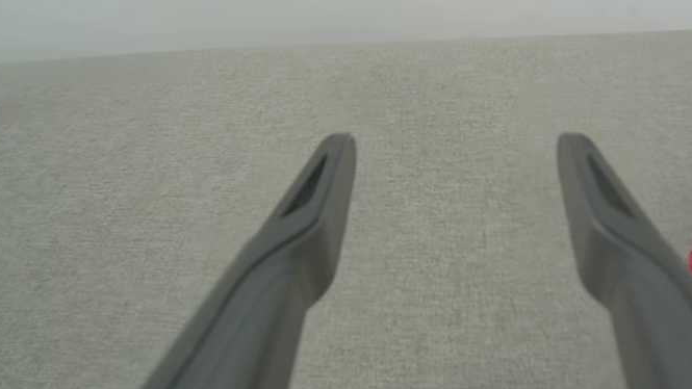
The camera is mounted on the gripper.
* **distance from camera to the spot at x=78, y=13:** 69.1 centimeters
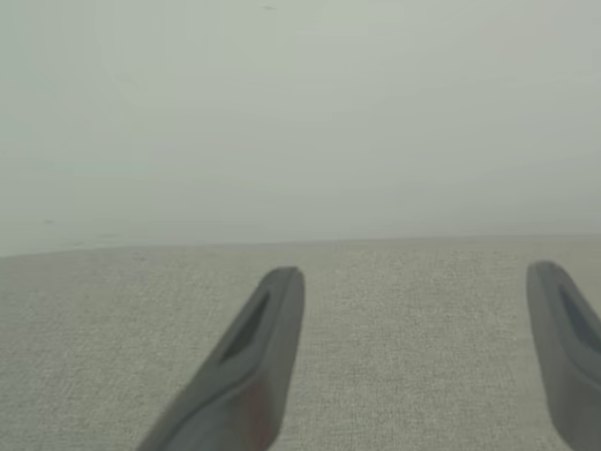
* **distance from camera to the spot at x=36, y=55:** 62.8 centimeters
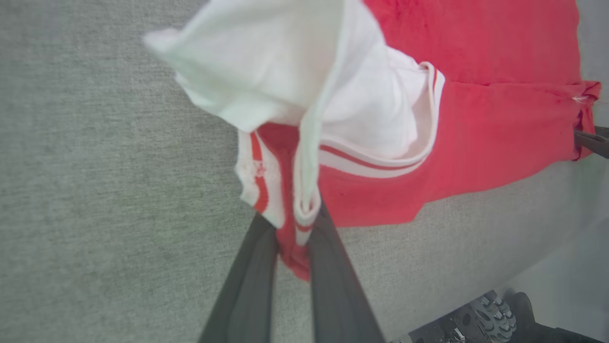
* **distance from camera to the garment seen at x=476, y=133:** 17.9 centimeters
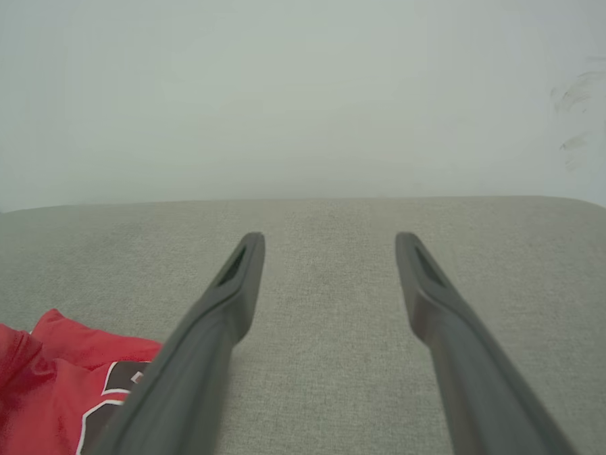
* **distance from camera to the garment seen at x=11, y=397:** 24.7 centimeters
